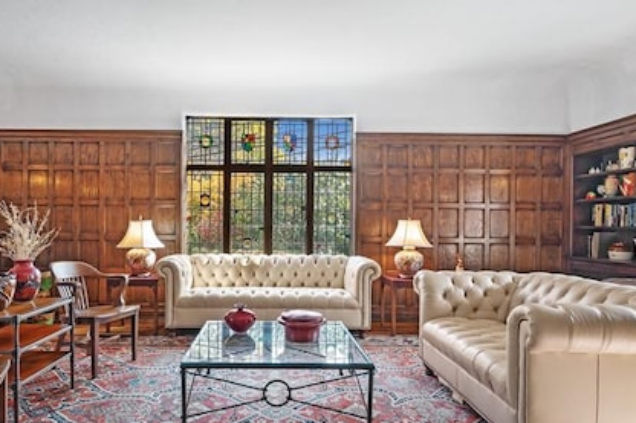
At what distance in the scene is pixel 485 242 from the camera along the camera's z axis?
20.8 feet

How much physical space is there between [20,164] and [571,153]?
22.3 ft

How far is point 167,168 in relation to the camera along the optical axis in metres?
5.92

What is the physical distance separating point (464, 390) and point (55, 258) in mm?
4980

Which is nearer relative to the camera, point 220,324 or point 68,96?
point 220,324

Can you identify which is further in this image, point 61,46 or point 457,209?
point 457,209

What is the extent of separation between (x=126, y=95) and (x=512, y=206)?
504 centimetres

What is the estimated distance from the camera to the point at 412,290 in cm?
605

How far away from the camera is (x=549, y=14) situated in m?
4.19

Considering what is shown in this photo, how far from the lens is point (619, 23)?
4.40 m

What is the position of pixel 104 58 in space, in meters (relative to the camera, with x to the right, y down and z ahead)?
(-2.22, -1.59, 4.89)

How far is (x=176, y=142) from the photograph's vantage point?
5935 millimetres

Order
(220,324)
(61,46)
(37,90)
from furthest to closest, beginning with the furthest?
(37,90)
(61,46)
(220,324)

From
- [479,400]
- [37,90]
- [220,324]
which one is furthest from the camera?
[37,90]

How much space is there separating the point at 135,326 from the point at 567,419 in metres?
3.23

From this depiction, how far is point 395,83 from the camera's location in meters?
6.04

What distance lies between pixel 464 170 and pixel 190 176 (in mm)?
3434

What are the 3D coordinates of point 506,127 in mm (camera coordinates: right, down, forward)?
(2310, -1033, 6310)

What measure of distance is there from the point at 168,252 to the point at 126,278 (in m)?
1.69

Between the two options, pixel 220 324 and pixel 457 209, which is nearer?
pixel 220 324

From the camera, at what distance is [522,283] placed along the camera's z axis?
391 cm

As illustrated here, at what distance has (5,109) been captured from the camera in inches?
223

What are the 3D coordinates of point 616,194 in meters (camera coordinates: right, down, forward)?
(3.30, -0.18, 5.77)
